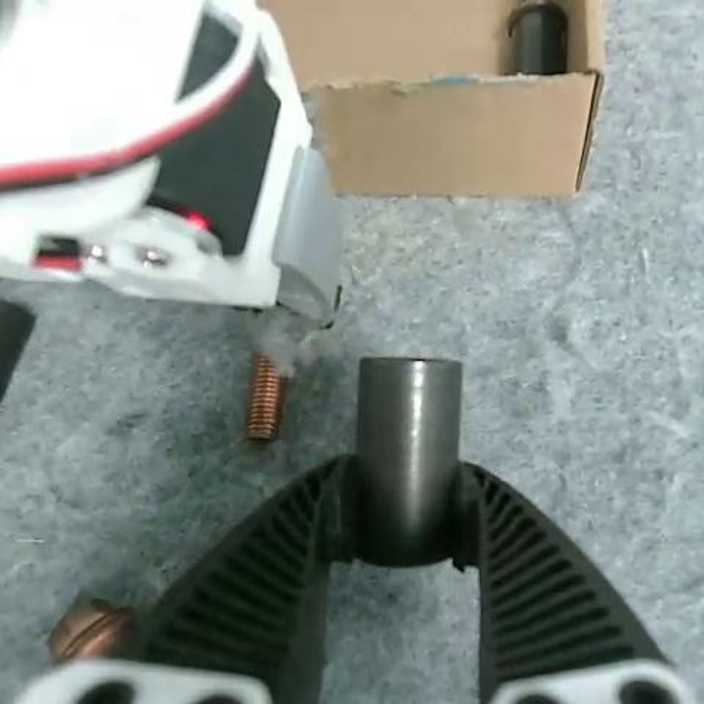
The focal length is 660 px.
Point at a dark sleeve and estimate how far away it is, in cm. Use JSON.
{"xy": [409, 427], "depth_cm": 10.6}
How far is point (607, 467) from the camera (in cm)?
17.9
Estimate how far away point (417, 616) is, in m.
0.17
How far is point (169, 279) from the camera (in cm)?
11.2
